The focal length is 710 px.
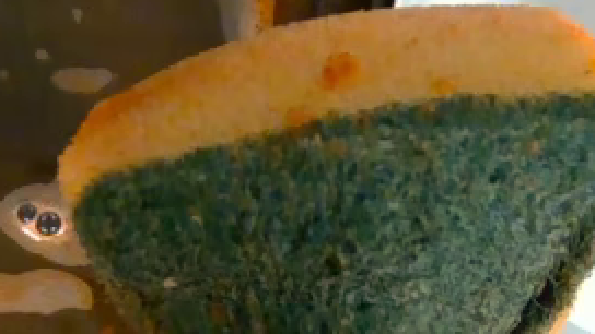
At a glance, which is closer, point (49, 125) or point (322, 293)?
point (322, 293)

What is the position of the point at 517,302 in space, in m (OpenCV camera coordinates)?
(0.023, 0.014, 0.071)

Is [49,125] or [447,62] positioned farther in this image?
[49,125]

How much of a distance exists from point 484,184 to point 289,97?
0.066ft

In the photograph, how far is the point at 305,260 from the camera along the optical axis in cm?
6.7

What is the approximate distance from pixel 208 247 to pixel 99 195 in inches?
0.43

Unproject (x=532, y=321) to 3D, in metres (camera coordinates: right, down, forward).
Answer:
(0.025, 0.017, 0.072)

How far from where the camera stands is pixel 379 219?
0.213ft

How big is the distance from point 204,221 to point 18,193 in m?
0.14

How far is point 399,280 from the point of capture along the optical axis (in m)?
0.07

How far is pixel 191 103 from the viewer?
71mm

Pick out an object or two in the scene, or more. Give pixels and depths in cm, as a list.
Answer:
- soft sponge (364, 265): 6.6 cm

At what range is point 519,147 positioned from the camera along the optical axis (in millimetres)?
65

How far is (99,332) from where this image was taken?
0.628 feet

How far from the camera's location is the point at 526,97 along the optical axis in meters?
0.07

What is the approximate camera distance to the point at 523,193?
66 millimetres

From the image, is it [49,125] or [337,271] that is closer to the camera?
[337,271]
